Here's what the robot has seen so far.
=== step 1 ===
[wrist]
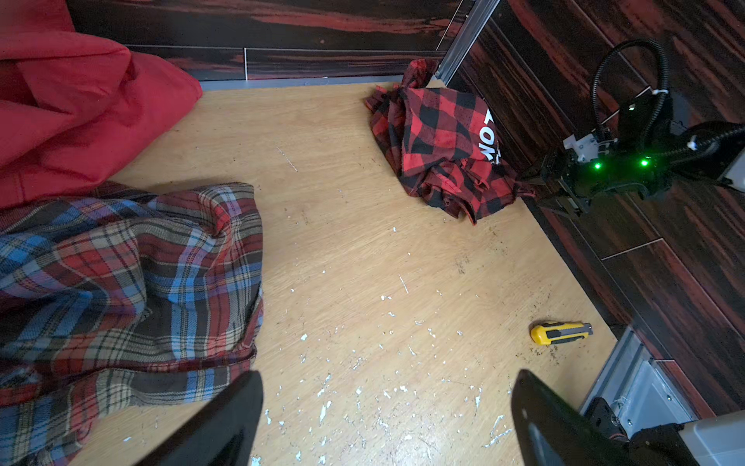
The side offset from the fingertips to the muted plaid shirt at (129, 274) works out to 18.5 centimetres left.
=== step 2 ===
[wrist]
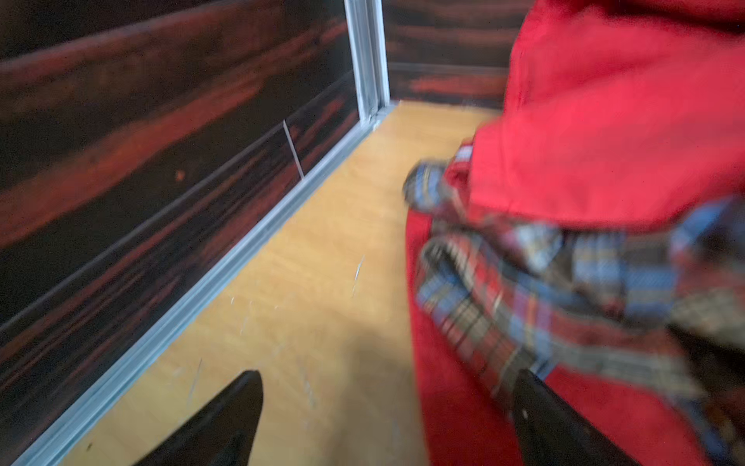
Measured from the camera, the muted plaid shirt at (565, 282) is 13.7 centimetres away.
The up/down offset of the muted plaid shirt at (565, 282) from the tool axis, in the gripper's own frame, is 0.5 centimetres up.
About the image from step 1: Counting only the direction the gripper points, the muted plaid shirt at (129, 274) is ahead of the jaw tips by 10.2 centimetres.
